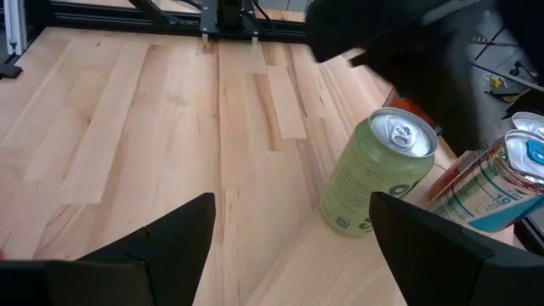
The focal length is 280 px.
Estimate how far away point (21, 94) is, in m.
0.411
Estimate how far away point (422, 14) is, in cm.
10.6
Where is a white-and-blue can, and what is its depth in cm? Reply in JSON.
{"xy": [501, 182], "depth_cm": 19.8}
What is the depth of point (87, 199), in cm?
31.5
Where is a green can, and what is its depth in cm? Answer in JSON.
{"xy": [378, 173], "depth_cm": 20.4}
